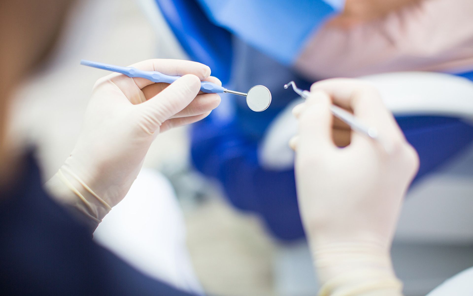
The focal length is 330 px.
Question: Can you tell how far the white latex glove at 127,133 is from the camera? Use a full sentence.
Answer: The camera sees the white latex glove at 127,133 at a depth of 28.0 centimeters.

